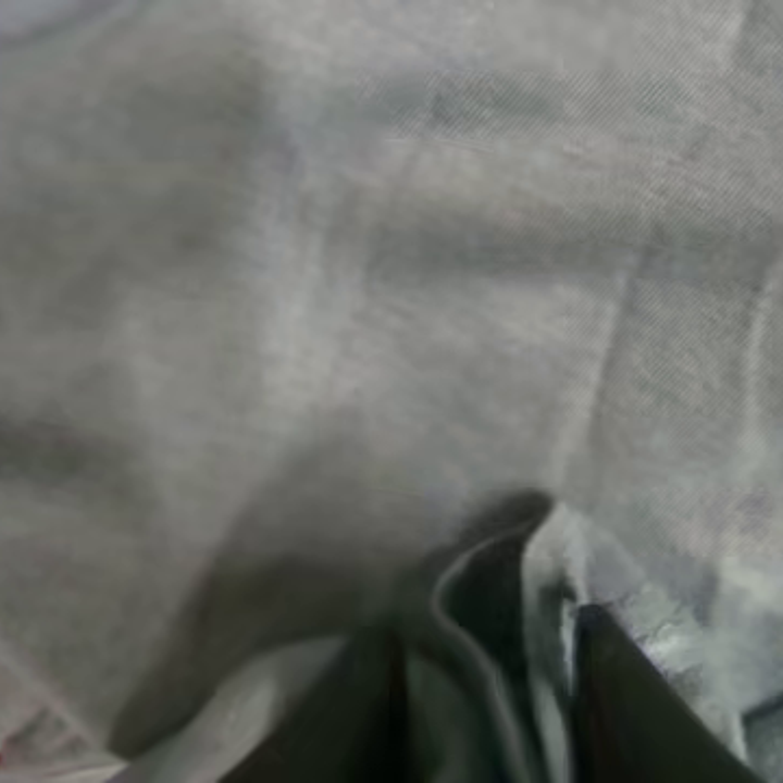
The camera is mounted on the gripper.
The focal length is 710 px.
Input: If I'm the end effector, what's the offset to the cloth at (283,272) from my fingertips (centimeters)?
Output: It needs 3 cm to the left, 4 cm up and 3 cm forward.
